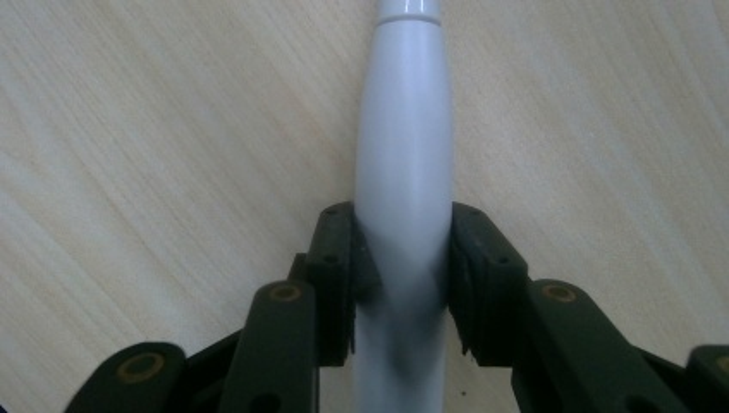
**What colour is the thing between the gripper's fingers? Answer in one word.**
White

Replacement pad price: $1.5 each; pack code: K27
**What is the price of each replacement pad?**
Each replacement pad costs $1.5.

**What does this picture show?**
It shows a close-up of a dark jointed gripper around a slender, glossy white object, with a light wood-patterned surface behind it.

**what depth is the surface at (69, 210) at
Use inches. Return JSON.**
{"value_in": 5}

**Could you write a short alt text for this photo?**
A smooth white rod-like object sits between two dark gripper fingers above a pale wood-grain surface.

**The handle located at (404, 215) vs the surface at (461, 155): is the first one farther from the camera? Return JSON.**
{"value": false}

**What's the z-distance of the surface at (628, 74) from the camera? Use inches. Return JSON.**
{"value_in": 4}

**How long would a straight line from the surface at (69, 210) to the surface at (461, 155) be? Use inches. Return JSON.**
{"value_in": 5}

